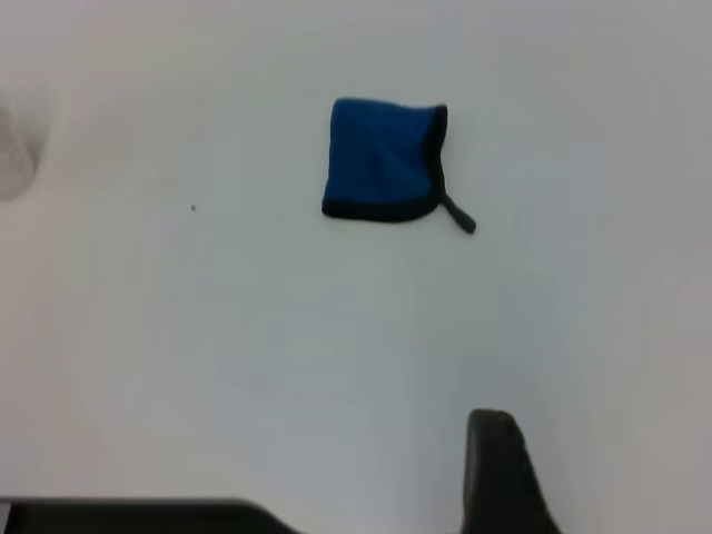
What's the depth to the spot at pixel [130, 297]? 55.3 cm from the camera.
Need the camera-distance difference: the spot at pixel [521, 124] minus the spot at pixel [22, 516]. Estimated 14.6 cm.
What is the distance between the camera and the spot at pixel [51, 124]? Close to 65.4 cm.
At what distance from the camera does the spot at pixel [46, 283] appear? Somewhere near 56.5 cm.
